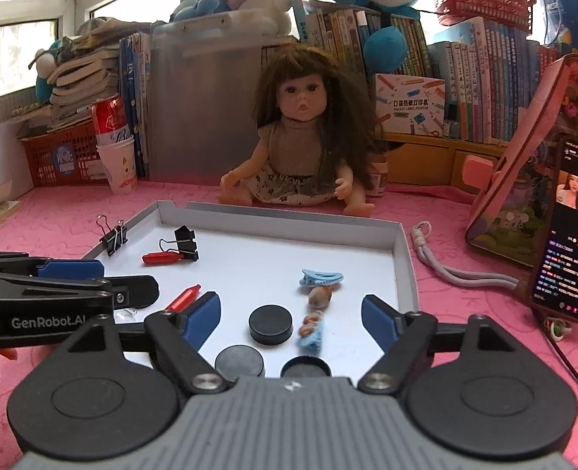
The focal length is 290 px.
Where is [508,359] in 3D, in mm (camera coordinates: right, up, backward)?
(55, -32, -54)

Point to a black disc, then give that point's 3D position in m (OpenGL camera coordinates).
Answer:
[271, 324], at (-0.013, -0.068, -0.216)

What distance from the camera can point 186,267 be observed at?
29.1 centimetres

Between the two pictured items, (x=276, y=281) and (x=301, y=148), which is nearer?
(x=276, y=281)

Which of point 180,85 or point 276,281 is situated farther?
point 180,85

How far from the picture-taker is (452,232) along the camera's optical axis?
0.343m

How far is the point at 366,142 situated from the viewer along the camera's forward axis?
38.1 centimetres

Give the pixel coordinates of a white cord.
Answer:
(455, 275)

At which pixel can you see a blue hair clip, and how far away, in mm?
(321,278), 257 mm

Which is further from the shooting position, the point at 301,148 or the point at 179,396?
the point at 301,148

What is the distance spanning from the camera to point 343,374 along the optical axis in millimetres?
185

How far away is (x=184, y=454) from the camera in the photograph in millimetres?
36

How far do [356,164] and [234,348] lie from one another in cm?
29.3

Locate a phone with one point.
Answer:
(573, 228)

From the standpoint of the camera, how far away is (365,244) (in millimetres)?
315

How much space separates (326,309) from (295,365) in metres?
0.065

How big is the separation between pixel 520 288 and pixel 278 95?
1.221ft

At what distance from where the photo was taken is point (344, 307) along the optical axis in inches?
9.52

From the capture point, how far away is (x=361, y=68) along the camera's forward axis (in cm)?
42.5

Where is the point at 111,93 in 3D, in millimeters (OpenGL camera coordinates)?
(-355, 278, -457)

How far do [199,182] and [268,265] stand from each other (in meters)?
0.289
